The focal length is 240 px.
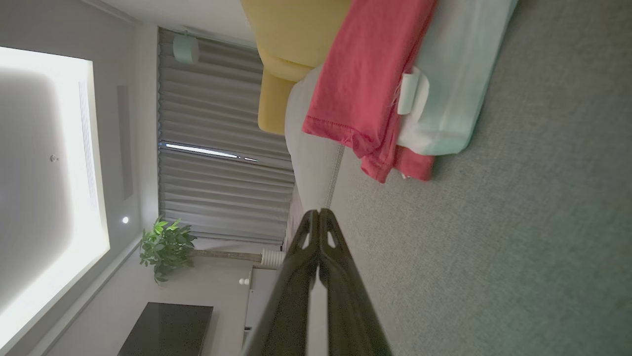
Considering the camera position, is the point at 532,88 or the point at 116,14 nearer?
the point at 532,88

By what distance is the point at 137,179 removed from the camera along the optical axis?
351.2 cm

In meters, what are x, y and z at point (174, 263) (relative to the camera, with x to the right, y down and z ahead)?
(-1.846, 0.851, 3.128)

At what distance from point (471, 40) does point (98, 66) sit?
11.483 ft

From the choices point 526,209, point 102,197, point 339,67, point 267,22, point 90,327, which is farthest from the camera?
point 102,197

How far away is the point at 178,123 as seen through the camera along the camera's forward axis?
11.081 ft

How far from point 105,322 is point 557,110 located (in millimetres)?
3475

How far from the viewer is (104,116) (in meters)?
2.658

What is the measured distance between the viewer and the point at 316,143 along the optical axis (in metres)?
0.700

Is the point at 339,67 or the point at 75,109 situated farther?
the point at 75,109

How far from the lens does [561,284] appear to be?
9.3cm

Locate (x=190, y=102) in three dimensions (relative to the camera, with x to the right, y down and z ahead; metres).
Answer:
(-1.710, -1.302, 3.286)

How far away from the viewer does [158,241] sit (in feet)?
9.990

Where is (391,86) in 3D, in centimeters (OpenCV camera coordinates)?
(5.0, -7.4, 16.1)

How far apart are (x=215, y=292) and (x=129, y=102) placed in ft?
8.763

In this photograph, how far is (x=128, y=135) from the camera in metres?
3.151

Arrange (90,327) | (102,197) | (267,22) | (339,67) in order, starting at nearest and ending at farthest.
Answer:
(339,67) → (267,22) → (90,327) → (102,197)

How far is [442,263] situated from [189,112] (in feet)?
12.689

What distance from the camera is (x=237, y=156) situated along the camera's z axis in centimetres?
364.9

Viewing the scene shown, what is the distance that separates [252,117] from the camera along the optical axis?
346.2 cm

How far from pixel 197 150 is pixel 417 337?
3.905 metres

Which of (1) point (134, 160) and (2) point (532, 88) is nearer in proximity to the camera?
(2) point (532, 88)

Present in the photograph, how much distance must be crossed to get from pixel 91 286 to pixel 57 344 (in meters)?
0.743
